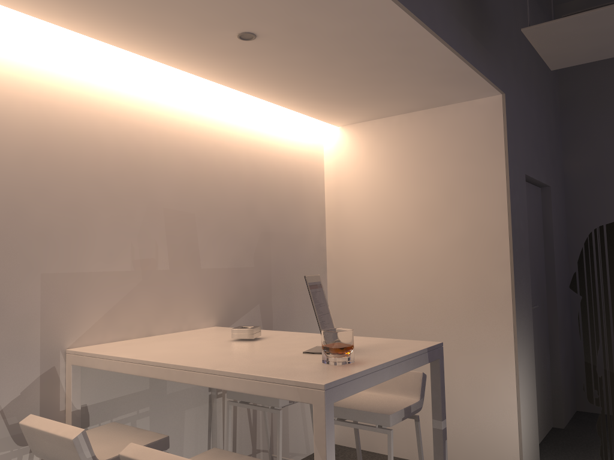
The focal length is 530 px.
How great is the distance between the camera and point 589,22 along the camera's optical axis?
256 cm

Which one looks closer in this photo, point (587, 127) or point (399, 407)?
point (399, 407)

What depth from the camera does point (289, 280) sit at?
158 inches

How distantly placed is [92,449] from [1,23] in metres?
1.89

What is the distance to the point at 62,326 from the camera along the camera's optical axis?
2.55 meters

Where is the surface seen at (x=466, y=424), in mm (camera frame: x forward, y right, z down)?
(3707, 1114, 1357)

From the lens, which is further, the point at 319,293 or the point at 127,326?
the point at 127,326

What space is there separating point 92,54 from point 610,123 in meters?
4.58

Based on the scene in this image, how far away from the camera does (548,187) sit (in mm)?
4711

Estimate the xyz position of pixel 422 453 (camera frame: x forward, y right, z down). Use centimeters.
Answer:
(277, 60, 117)

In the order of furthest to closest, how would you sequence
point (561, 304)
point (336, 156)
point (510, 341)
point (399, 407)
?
point (561, 304)
point (336, 156)
point (510, 341)
point (399, 407)

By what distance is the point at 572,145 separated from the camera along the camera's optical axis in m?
5.20

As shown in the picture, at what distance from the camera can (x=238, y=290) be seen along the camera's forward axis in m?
3.56

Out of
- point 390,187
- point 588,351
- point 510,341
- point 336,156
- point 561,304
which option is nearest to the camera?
point 588,351

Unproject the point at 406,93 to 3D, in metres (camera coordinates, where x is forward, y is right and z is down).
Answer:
(3.58, 0.67, -0.92)

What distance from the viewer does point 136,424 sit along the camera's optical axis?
112 inches

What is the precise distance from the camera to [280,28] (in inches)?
100

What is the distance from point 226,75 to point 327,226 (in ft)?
5.58

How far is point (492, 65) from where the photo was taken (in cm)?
343

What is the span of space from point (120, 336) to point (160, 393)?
0.44m

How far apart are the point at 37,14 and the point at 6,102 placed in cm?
42

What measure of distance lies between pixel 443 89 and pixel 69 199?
7.84 ft

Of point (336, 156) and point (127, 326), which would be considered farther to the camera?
point (336, 156)
